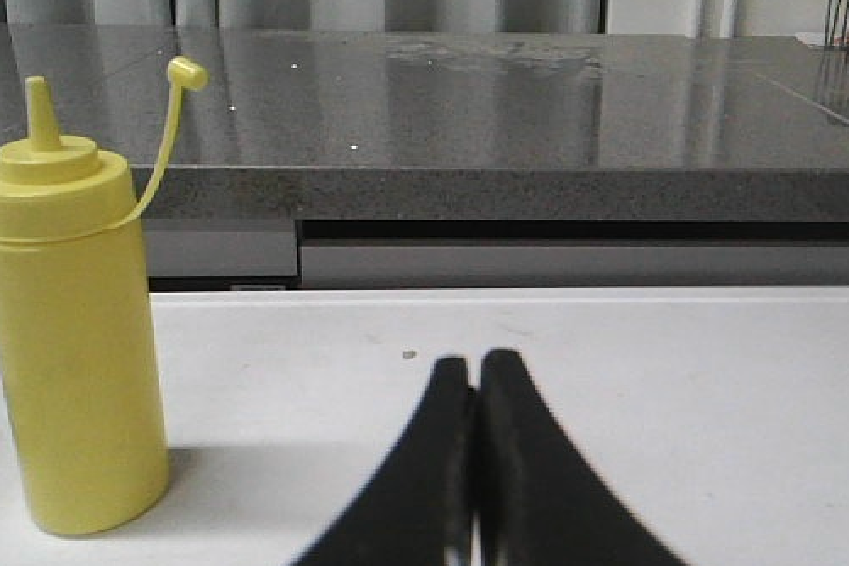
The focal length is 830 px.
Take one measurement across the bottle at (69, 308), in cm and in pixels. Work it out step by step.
True span ≈ 17.6 cm
Endpoints: (48, 532), (85, 138)
Span in the image = √((85 - 48)² + (532 - 138)²) = 396 px
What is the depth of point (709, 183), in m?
0.593
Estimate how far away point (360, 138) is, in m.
0.648
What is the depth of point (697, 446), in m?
0.444
